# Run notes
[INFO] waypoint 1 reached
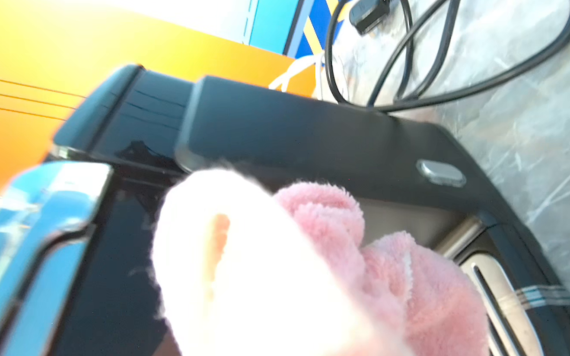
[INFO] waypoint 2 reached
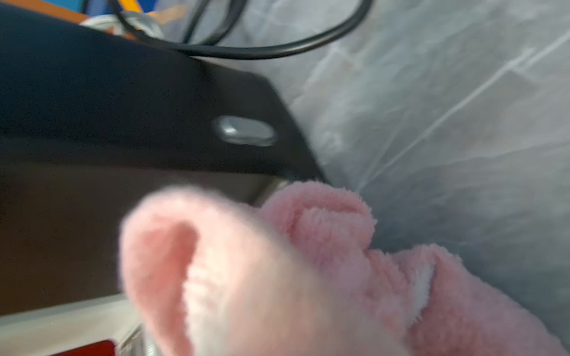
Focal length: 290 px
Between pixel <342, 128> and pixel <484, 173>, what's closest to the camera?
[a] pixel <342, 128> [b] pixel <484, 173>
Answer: b
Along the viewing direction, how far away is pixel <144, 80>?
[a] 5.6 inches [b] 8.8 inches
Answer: a
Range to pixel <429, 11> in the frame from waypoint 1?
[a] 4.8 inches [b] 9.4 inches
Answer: b
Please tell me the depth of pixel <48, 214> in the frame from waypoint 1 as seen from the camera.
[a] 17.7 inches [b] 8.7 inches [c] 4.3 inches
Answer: c
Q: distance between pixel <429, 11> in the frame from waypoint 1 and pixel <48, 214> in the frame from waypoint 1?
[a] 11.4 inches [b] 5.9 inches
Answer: a
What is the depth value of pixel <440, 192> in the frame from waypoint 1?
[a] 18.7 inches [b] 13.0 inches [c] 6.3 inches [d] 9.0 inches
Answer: c
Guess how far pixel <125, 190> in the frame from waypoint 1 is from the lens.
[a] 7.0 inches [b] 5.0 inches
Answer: b
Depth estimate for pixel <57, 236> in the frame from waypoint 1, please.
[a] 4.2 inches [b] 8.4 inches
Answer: a
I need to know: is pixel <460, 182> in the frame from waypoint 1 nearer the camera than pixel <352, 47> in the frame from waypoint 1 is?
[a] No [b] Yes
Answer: b
